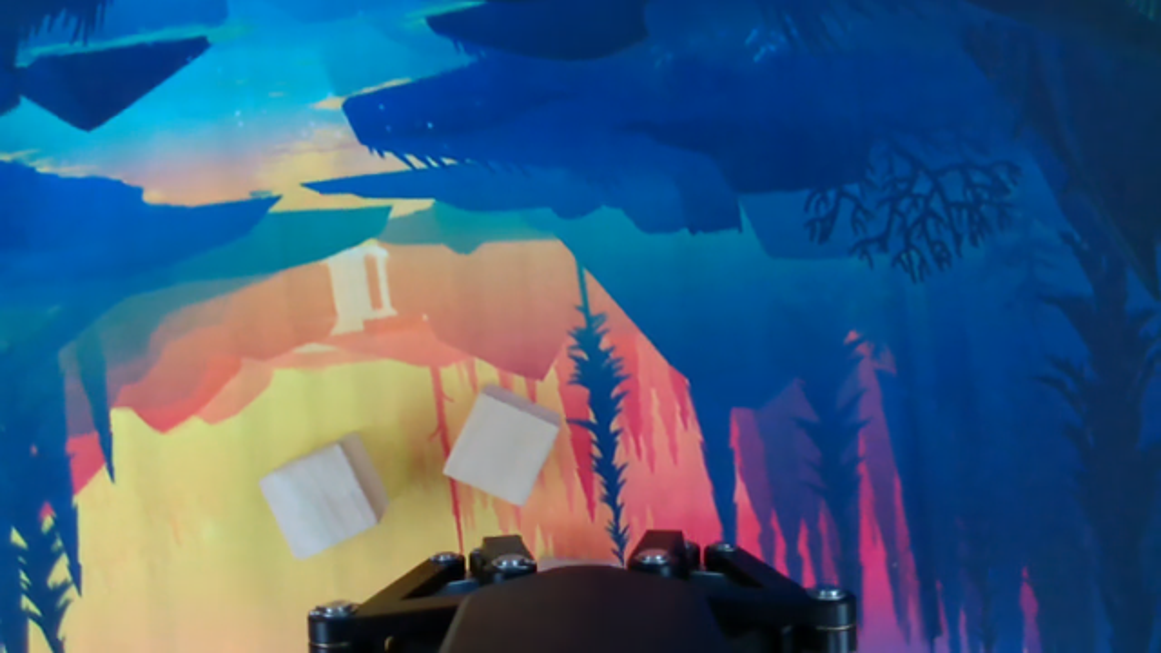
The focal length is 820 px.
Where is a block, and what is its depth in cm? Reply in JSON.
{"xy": [323, 490], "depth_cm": 27.4}
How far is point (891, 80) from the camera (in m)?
0.301
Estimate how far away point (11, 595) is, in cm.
29.9
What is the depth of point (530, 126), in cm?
29.7
